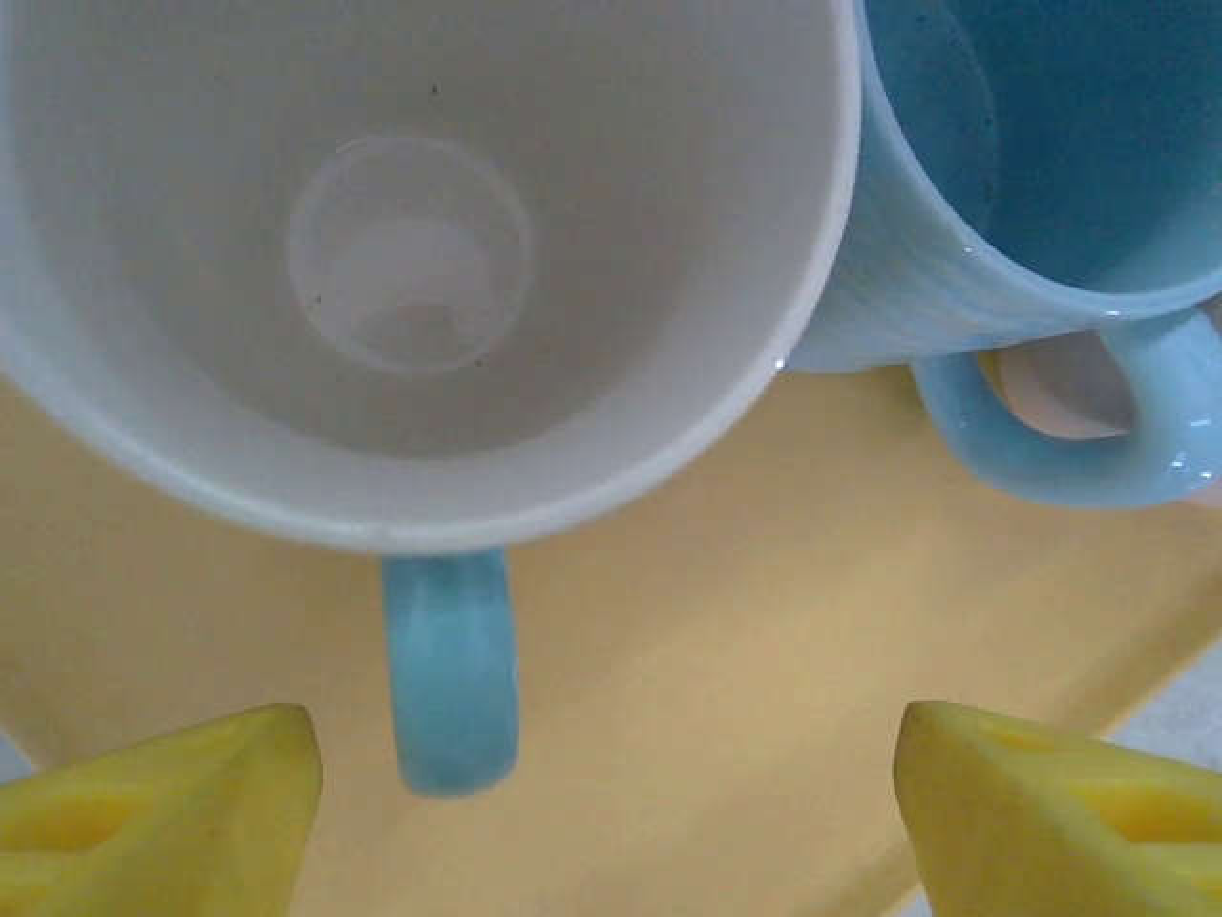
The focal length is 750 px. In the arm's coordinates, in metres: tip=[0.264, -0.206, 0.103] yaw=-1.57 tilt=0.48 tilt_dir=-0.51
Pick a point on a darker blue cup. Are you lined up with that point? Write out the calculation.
Darker blue cup: pixel (1032, 172)
Going straight down, the gripper lands at: (517, 603)
Error right in the picture: about 0.116 m
Error up in the picture: about 0.097 m
Picture right, in the arm's axes = (cos(yaw), sin(yaw)) = (cos(-1.57), sin(-1.57)) = (0.001, -1.000)
Picture up, in the arm's axes = (-sin(yaw), cos(yaw)) = (1.000, 0.001)
Move = error right * picture right + error up * picture up = 0.116 * (0.001, -1.000) + 0.097 * (1.000, 0.001) = (0.097, -0.116) m
Goal = tip + move = (0.264, -0.206) + (0.097, -0.116) = (0.361, -0.322) m
Distance to move = sqrt(0.097^2 + (-0.116)^2) = 0.151 m
Lined up (within 0.02 m)? 0.151 >= 0.02, so no
